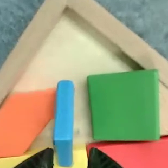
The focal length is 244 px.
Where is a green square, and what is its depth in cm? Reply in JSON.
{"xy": [124, 106], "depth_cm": 12.5}
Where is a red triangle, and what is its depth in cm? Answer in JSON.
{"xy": [155, 155], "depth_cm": 13.5}
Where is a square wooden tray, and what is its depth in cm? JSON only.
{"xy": [31, 40], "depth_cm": 12.5}
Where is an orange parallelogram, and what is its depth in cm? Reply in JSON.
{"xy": [16, 127], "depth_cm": 13.5}
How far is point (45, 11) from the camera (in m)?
0.122
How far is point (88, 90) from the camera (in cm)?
12.9
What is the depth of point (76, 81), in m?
0.134
